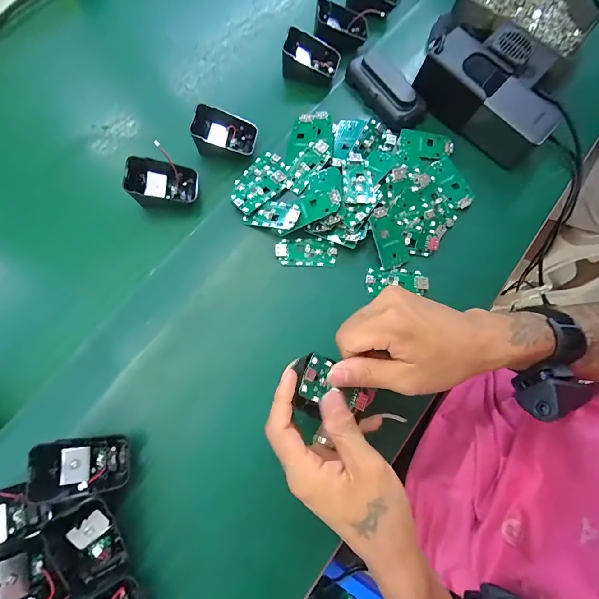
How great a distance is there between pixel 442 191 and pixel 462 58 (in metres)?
0.157

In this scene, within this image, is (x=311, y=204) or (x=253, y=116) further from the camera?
(x=253, y=116)

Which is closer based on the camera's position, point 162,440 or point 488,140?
point 162,440

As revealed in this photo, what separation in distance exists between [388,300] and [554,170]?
1.077 ft

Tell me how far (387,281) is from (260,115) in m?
0.286

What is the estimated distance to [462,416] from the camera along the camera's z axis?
1.283 feet

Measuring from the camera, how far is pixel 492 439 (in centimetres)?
37.1

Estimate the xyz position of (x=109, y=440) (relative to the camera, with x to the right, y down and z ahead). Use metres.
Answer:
(-0.164, 0.122, 0.289)

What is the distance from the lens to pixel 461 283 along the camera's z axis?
35.7 centimetres

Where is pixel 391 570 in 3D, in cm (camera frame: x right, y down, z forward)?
(5.8, 16.9, 20.9)

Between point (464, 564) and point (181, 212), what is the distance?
0.482 metres

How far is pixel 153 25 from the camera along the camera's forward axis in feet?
2.322

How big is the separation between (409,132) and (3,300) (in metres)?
0.979

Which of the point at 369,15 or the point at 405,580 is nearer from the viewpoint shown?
the point at 405,580

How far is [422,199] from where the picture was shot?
366 mm

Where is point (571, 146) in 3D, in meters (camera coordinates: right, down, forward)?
(0.332, -0.187, 0.409)

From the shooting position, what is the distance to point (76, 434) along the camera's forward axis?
0.900 feet

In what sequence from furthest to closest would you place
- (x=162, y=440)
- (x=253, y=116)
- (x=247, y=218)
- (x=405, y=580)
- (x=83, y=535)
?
(x=253, y=116) > (x=247, y=218) > (x=162, y=440) > (x=83, y=535) > (x=405, y=580)

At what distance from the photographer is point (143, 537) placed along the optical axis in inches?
10.90

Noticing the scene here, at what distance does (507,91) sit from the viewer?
0.359m

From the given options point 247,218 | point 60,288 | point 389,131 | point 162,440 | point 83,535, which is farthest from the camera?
point 60,288

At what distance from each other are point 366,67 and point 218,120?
186 millimetres

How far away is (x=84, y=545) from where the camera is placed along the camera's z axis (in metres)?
0.265
